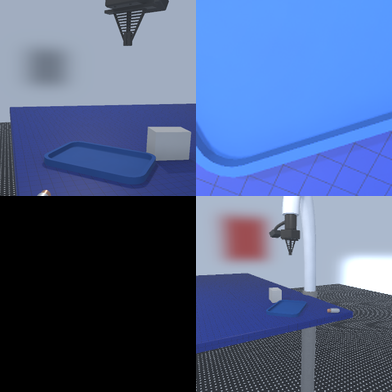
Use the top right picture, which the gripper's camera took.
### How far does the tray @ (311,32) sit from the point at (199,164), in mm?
112 millimeters

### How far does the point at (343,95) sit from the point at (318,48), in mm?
33 millimeters

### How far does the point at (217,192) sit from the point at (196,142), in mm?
45 millimeters

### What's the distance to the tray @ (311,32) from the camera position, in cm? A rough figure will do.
33 centimeters

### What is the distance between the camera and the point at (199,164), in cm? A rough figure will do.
36 centimeters

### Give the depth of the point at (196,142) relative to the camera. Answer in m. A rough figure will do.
0.36 meters

